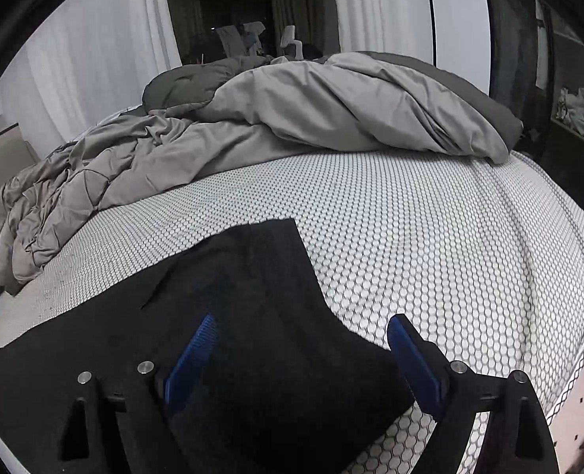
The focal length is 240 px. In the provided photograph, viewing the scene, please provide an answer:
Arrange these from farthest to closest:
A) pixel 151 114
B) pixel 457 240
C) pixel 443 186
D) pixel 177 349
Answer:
pixel 151 114 → pixel 443 186 → pixel 457 240 → pixel 177 349

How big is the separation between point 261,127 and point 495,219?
0.449m

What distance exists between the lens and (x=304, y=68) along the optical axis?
39.3 centimetres

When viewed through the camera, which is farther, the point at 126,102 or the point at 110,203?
the point at 126,102

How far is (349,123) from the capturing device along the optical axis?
0.398 m

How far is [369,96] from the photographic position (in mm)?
364

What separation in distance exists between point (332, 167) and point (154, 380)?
39.6 cm

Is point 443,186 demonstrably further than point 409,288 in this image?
Yes

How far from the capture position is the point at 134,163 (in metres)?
0.505

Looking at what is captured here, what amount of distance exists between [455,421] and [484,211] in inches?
12.35

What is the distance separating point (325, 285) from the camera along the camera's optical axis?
0.729 ft

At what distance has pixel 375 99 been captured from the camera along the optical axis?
0.362 meters

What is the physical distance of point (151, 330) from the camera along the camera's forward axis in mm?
200

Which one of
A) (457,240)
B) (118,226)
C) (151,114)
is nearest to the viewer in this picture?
(457,240)

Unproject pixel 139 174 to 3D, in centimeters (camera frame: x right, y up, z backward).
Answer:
(-36.5, 15.6, -49.2)

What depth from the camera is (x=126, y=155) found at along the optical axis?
519 millimetres

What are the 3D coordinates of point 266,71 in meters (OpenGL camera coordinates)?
(-0.054, 0.345, -0.422)

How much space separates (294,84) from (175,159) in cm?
29.7

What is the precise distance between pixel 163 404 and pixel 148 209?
1.574 ft

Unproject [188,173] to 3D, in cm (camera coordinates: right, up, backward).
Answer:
(-22.3, 13.9, -48.3)

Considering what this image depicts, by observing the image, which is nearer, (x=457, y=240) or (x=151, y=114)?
(x=457, y=240)

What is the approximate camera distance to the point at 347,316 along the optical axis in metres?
0.193
